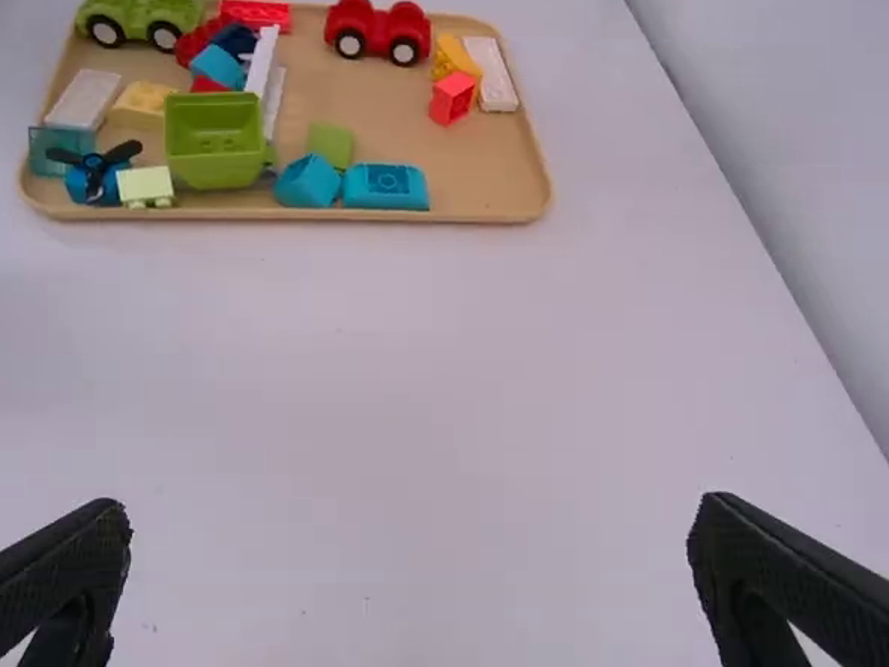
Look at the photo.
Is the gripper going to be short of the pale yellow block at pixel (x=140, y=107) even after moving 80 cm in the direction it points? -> No.
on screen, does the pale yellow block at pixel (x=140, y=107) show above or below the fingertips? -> Above.
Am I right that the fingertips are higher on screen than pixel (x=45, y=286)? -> No.
